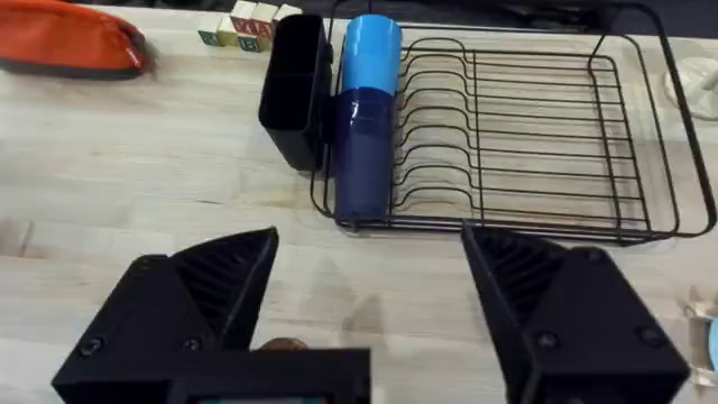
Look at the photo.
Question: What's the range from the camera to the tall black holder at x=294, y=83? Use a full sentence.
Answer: In this image, the depth of the tall black holder at x=294, y=83 is roughly 456 mm.

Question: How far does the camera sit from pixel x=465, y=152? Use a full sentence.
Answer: Pixel x=465, y=152 sits 536 mm from the camera.

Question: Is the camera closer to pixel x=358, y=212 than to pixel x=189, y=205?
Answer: Yes

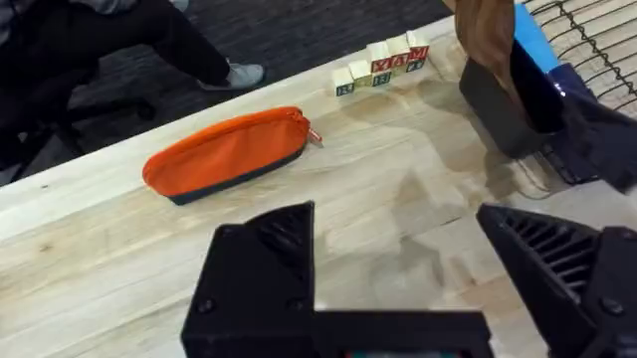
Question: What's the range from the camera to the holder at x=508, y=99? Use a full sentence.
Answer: In this image, the depth of the holder at x=508, y=99 is roughly 432 mm.

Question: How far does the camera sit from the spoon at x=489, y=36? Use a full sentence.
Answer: The spoon at x=489, y=36 sits 396 mm from the camera.

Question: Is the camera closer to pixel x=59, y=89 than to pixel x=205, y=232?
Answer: No

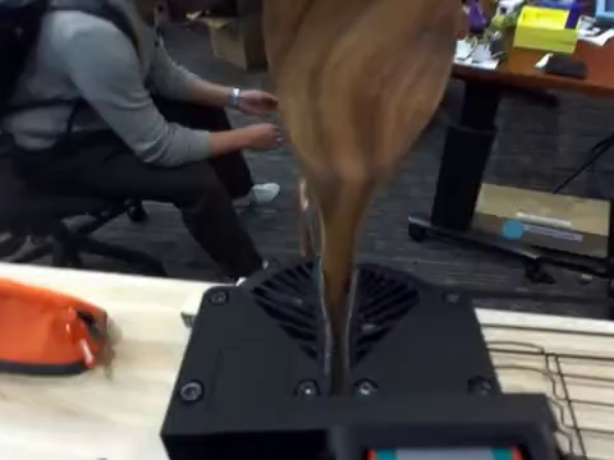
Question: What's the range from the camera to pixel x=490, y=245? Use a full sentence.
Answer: In this image, the depth of pixel x=490, y=245 is roughly 1687 mm.

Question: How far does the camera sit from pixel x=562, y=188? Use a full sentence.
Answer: Pixel x=562, y=188 sits 1912 mm from the camera.

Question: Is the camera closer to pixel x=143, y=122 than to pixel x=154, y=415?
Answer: No

